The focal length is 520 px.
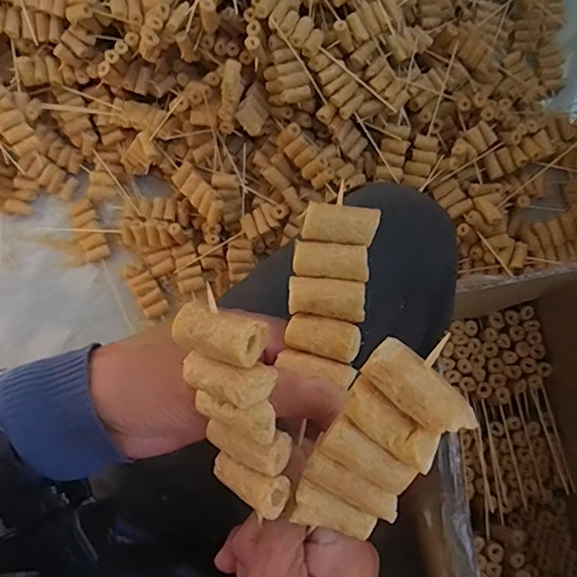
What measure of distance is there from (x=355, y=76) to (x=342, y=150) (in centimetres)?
9.9

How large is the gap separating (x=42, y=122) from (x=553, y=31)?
2.716 feet

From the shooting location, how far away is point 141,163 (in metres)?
0.770

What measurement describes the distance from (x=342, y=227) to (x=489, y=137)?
1.940ft

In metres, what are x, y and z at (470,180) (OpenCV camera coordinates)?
(0.269, -0.160, 0.761)

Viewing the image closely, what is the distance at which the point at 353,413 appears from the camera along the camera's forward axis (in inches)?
7.54

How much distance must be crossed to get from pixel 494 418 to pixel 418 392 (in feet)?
1.729

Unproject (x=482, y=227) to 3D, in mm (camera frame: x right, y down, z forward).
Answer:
(273, -86, 723)

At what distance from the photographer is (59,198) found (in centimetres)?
82.4

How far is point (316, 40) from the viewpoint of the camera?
2.156 feet

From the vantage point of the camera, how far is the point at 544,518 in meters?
0.637

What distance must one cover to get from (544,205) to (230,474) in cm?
74.0

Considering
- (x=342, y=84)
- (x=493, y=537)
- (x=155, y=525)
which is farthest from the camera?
(x=342, y=84)

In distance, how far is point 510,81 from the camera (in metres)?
0.829

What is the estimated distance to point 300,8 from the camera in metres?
0.658

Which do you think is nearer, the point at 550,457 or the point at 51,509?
the point at 51,509

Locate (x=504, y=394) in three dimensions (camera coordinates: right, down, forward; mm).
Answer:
(264, 129, 628)

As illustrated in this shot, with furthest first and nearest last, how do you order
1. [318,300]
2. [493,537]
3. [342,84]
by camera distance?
[342,84]
[493,537]
[318,300]

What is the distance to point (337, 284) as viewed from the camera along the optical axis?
0.253m

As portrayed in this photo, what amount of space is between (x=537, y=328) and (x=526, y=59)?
1.570ft

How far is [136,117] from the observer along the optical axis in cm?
73.5

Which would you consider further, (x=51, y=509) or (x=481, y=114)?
(x=481, y=114)

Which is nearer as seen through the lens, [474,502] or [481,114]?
[474,502]
